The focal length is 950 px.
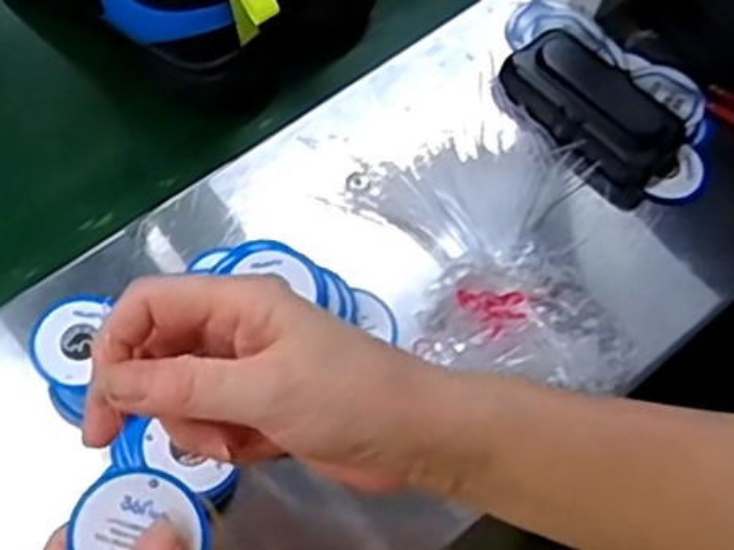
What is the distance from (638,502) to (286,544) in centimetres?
25.4

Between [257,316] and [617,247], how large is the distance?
561mm

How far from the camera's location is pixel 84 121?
57.0 centimetres

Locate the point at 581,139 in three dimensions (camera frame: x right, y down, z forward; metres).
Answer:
(0.123, -0.080, 0.575)

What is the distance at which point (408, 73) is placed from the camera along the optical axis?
0.59 m

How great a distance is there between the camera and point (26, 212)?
0.54 metres

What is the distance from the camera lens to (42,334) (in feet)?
1.48

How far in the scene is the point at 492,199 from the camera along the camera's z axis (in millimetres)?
545

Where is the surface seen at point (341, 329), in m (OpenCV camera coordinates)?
(-0.010, 0.019, 0.336)

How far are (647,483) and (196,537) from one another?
0.533 feet

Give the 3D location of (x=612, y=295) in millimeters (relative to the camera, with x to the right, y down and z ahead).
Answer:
(205, 17, 845)

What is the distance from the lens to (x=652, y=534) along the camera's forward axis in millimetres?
368

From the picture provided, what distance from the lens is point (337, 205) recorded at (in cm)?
54.5

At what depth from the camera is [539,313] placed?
1.634 ft

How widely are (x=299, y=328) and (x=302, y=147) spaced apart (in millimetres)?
252

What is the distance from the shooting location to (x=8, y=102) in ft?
1.88

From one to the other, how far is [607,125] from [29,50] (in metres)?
0.36
